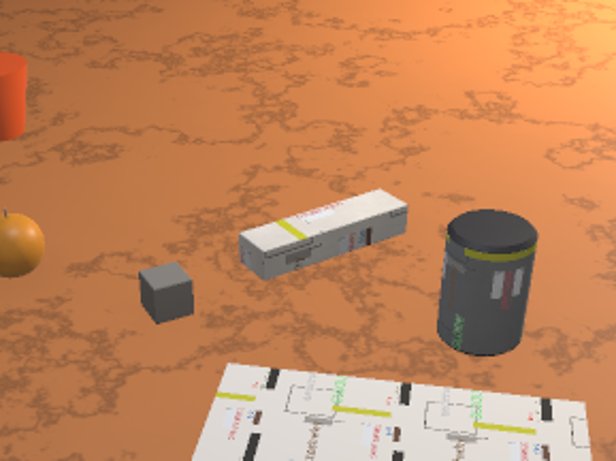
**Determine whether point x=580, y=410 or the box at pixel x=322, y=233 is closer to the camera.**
Should be point x=580, y=410.

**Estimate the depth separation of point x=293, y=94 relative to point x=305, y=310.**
19.7 inches.

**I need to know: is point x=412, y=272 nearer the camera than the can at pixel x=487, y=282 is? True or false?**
false

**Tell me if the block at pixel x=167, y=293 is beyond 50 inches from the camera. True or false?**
false

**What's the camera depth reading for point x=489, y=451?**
Somewhere near 30.2 inches.

